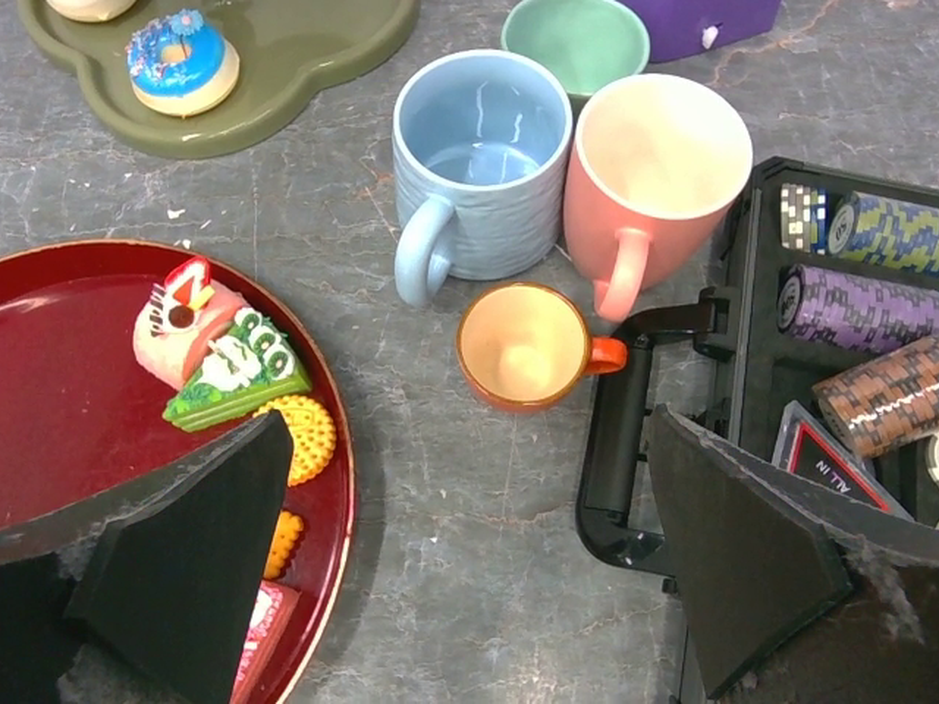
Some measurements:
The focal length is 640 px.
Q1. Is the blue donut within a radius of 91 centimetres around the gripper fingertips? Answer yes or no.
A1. yes

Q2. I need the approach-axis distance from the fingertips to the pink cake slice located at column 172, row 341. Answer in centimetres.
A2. 12.1 centimetres

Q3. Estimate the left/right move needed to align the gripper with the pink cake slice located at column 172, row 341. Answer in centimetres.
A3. 14.8 centimetres to the left

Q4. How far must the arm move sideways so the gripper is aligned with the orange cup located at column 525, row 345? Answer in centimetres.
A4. 2.7 centimetres to the right

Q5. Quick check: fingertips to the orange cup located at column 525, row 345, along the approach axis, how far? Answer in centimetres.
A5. 12.0 centimetres

